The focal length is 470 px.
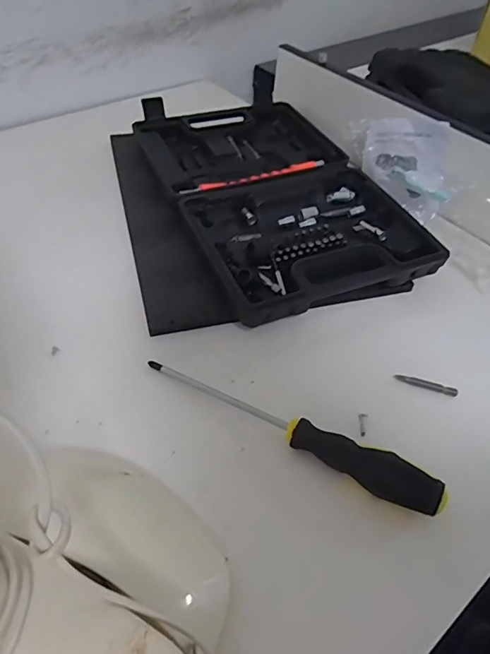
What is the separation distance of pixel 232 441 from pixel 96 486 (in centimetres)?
10.1

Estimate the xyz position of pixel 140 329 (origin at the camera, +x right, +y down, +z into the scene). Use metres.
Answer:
(-0.087, 0.002, 0.390)

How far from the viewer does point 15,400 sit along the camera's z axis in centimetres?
33.6

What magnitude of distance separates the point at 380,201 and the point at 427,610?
14.31 inches

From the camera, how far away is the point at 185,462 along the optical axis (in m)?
0.321

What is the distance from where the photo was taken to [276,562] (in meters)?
0.284

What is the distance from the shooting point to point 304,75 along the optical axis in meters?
0.585

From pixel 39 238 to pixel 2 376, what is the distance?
175 millimetres

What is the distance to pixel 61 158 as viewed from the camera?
560 millimetres

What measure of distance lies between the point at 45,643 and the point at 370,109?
56.1cm

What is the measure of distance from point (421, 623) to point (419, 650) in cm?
1.3

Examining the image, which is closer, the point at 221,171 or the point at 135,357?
the point at 135,357

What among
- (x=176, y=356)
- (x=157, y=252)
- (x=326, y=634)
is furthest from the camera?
(x=157, y=252)

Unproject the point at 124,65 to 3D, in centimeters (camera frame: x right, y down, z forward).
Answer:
(-16.7, -36.3, 64.9)

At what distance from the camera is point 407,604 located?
27.6cm

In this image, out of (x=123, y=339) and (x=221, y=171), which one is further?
(x=221, y=171)

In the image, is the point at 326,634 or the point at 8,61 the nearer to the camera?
the point at 326,634

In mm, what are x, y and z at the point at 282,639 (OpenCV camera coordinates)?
(21, 175, 262)

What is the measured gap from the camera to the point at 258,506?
0.995 feet

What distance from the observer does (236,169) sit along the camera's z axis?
0.539 m

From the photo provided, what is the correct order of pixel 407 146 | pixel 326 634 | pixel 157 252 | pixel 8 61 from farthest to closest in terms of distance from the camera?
pixel 8 61 > pixel 407 146 > pixel 157 252 > pixel 326 634

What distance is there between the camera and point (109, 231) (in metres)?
0.470

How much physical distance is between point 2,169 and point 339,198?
0.386m
